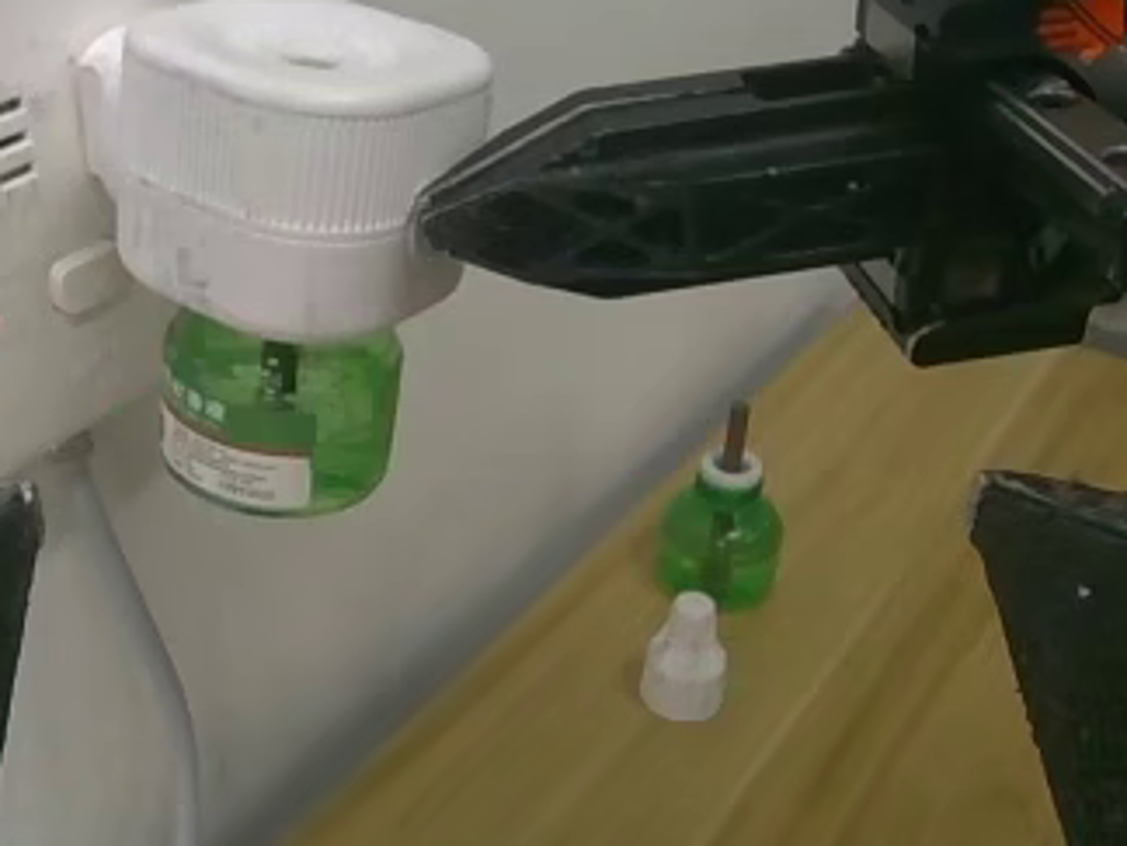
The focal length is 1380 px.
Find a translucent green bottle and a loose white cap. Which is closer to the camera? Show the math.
Translucent green bottle: at (280, 405), depth ≈ 21.2 cm
Loose white cap: at (686, 659), depth ≈ 38.4 cm
Compare the depths: 21.2 < 38.4
Closer: translucent green bottle
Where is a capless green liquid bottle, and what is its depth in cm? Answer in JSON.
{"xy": [714, 544], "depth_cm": 42.3}
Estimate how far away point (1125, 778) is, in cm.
8.3
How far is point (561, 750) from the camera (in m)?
0.380
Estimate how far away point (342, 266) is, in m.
0.191
